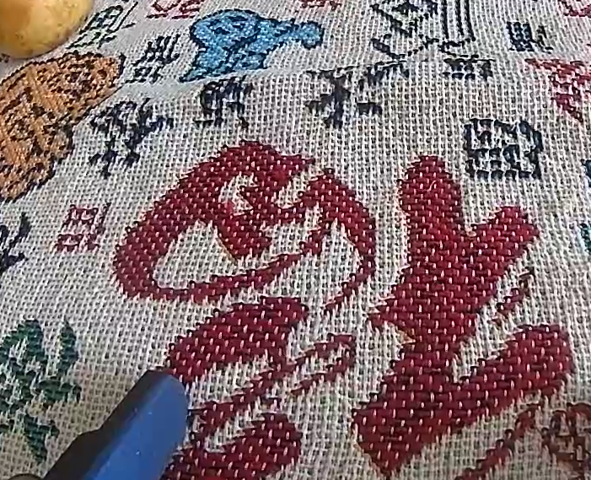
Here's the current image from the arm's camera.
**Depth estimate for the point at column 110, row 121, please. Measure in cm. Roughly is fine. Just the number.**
17

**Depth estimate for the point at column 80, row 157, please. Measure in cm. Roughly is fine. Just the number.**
17

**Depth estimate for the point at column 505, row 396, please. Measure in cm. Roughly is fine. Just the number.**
10

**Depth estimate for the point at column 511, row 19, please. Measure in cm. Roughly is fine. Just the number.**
18

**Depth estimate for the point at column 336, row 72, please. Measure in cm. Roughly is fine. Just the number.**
16

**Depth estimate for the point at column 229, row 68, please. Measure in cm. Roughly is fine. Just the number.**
19

